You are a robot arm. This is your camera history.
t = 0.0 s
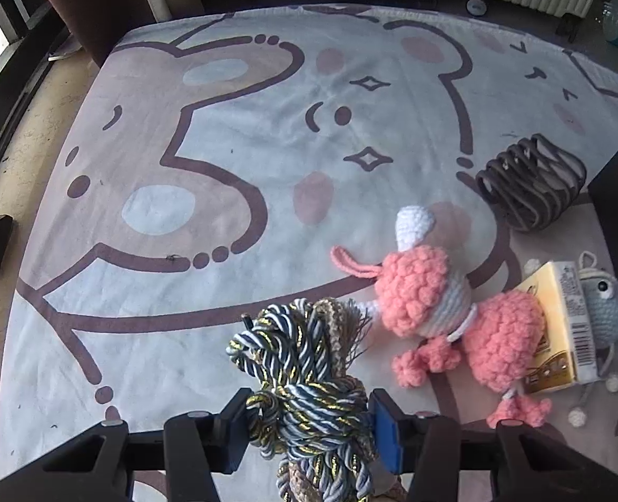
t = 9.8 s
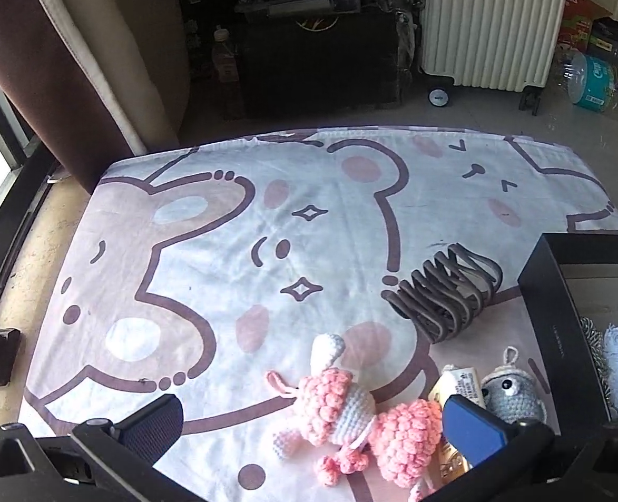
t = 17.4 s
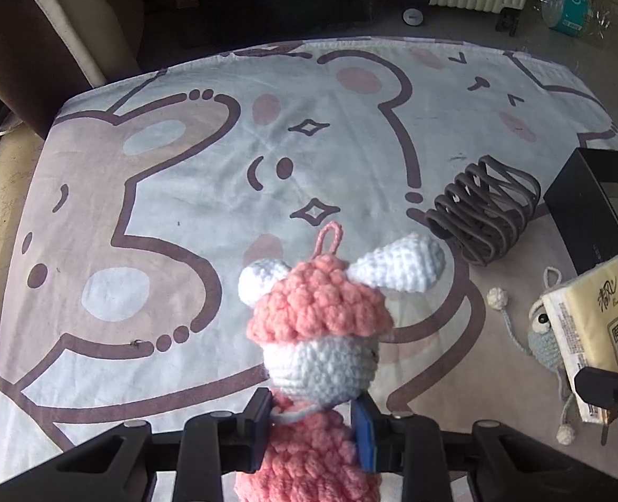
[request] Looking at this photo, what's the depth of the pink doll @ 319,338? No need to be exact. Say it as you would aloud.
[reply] one hundred thirty-one millimetres
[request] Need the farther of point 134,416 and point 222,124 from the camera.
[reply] point 222,124
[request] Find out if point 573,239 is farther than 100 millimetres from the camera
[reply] yes
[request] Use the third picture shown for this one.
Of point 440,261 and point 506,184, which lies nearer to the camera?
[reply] point 440,261
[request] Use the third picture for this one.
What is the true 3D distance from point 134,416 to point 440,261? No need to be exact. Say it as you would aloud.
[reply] two hundred twenty-four millimetres
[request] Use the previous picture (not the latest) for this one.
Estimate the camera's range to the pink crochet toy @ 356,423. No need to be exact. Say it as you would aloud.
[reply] two hundred forty-one millimetres
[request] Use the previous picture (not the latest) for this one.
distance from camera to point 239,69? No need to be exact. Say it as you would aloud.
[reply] seven hundred eighty-one millimetres
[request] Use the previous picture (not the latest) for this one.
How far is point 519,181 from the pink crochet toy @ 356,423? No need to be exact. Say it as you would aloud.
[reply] three hundred eighty-five millimetres
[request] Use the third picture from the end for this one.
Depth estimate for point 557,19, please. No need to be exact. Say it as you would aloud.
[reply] seven hundred eighty-eight millimetres
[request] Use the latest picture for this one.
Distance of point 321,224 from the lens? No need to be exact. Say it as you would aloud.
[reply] three hundred two millimetres
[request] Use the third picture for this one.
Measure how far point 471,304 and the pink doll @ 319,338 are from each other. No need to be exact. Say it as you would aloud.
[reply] one hundred seventy-nine millimetres
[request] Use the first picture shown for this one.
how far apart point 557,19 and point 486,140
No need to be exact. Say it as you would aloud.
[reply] eight hundred ninety-five millimetres
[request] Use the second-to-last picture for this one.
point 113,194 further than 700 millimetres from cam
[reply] no
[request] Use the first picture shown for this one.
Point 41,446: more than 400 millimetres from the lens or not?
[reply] no
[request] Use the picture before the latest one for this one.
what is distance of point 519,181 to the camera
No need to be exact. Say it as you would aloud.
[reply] four hundred fifty-six millimetres
